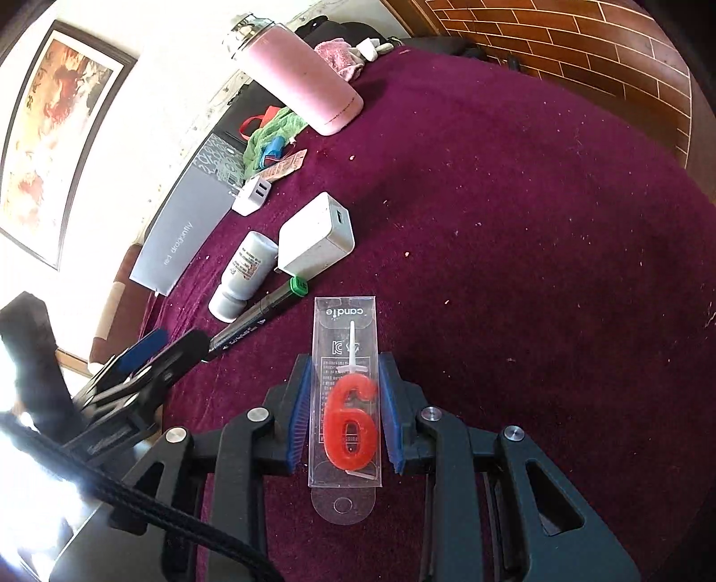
What's the distance to the spot at pixel <461, 83> from the camera position?
Options: 9 inches | 6 inches
6 inches
Length of the straight line joining the spot at pixel <493, 411> and the spot at pixel <165, 103>?
Options: 38 inches | 21 inches | 71 inches
71 inches
Distance of the spot at pixel <493, 411> from the lens?
Options: 7 inches | 13 inches | 3 inches
3 inches
whether the spot at pixel <364, 151> is farther from the viewer than the spot at pixel <165, 103>
Options: No | Yes
No
What's the camera depth reading for the spot at pixel <138, 251>?
Options: 61 inches | 122 inches
61 inches
What distance separates the spot at pixel <138, 251> from the spot at pixel <121, 273>?
Options: 5 inches | 21 inches | 2 inches | 10 inches
10 inches
How far away from the viewer does the spot at pixel <543, 420> sit?
Options: 3 inches | 2 inches
3 inches
